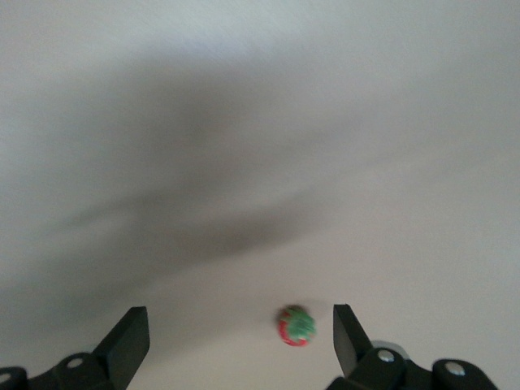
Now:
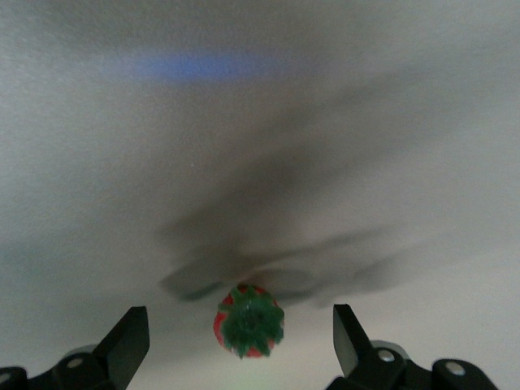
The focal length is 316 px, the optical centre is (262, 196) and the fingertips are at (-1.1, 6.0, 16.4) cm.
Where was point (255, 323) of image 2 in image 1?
[304, 326]
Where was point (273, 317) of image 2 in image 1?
[311, 323]
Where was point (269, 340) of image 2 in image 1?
[310, 335]
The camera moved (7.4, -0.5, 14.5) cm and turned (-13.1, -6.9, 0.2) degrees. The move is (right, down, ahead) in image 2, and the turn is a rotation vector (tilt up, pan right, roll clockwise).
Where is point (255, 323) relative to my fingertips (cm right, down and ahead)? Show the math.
Match in image 1: (304, 326)
Lens distortion: small
Without the rotation = (304, 326) rotated by (13.1, 6.9, -0.2) degrees = (340, 249)
Shift in x = 340 - 255 = 85 px
Pixels from centre = 340 - 262 = 78 px
Depth = (focal length · move right - pixels from centre · move ahead) / shift = (316 · 7.4 - 78 · 14.5) / 85 = (2338.4 - 1131) / 85 = 1207.4 / 85 = 14.2 cm
Right of the camera = (x - centre x) · depth / focal length = (255 - 262) · 14.2 / 316 = -0.3 cm
Down from the camera = (y - centre y) · depth / focal length = (323 - 196) · 14.2 / 316 = 5.7 cm
Offset = (right, down, depth) - fingertips = (-0.3, 5.7, 14.2) - (-1.1, 6.0, 16.4) = (0.8, -0.3, -2.2) cm
Would the fingertips close on that exact spot? yes
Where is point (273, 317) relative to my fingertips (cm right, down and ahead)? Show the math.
Match in image 1: (311, 323)
Lens distortion: small
Without the rotation = (311, 323) rotated by (13.1, 6.9, -0.2) degrees = (347, 247)
Shift in x = 347 - 273 = 74 px
Pixels from centre = 347 - 262 = 85 px
Depth = (focal length · move right - pixels from centre · move ahead) / shift = (316 · 7.4 - 85 · 14.5) / 74 = (2338.4 - 1232.5) / 74 = 1105.9 / 74 = 14.9 cm
Right of the camera = (x - centre x) · depth / focal length = (273 - 262) · 14.9 / 316 = 0.5 cm
Down from the camera = (y - centre y) · depth / focal length = (317 - 196) · 14.9 / 316 = 5.7 cm
Offset = (right, down, depth) - fingertips = (0.5, 5.7, 14.9) - (-1.1, 6.0, 16.4) = (1.6, -0.3, -1.5) cm
Would the fingertips close on that exact spot? yes
